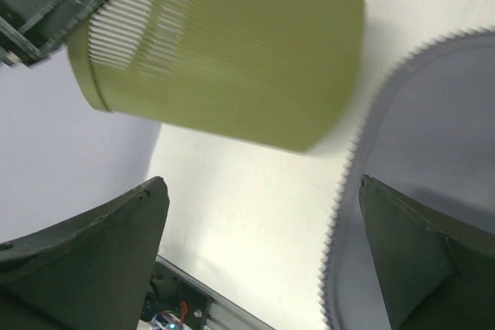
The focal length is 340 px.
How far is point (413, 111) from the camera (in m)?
0.188
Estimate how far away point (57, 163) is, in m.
0.797
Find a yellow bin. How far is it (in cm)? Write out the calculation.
Location: (217, 51)
Edges: (99, 12), (358, 66)
Apparent size = sqrt((358 - 99)^2 + (66 - 12)^2) = 265 px
Actual size: about 29.9 cm
Distance from the camera = focal length * actual size / apparent size = 340 * 29.9 / 265 = 38.4 cm
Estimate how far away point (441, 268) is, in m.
0.079
